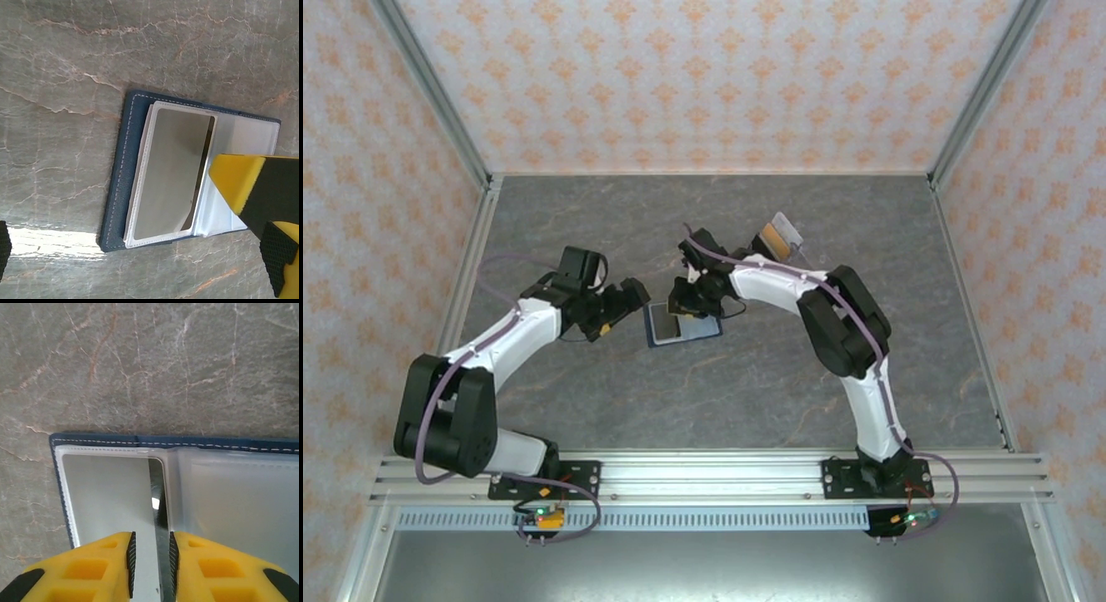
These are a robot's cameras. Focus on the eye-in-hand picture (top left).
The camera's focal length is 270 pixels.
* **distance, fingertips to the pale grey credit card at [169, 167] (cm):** 9.0
